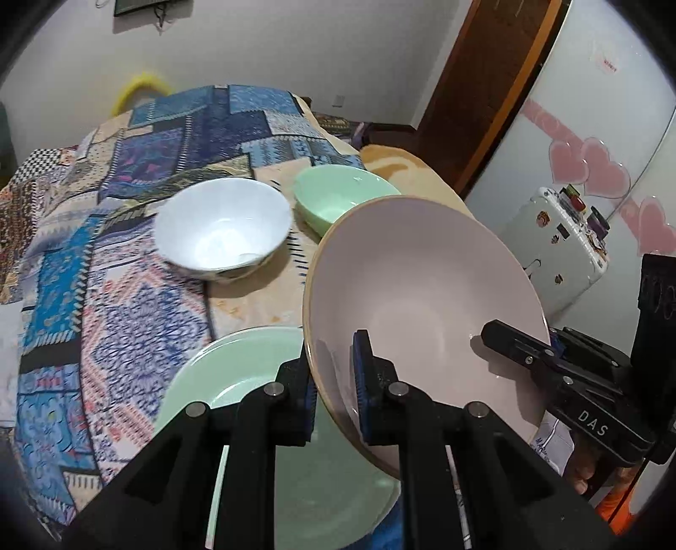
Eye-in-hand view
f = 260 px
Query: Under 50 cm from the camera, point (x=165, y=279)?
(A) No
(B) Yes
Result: B
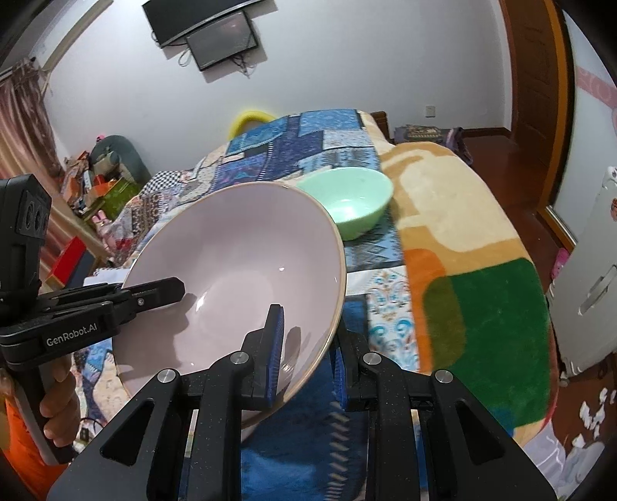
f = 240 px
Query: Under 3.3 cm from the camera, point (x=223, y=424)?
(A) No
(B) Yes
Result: A
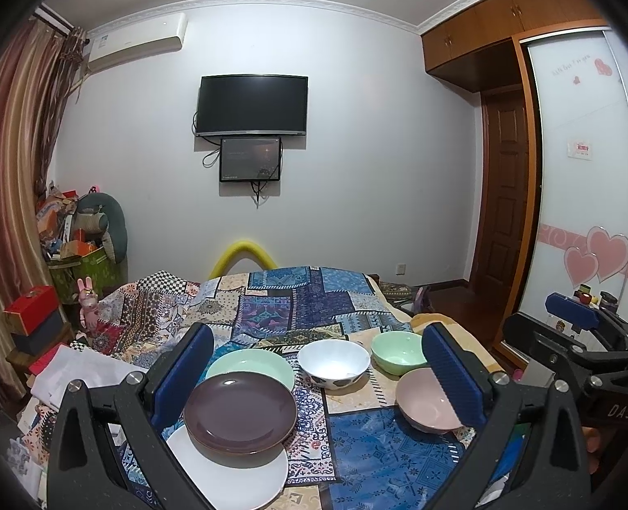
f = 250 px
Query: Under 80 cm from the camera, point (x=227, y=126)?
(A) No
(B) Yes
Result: A
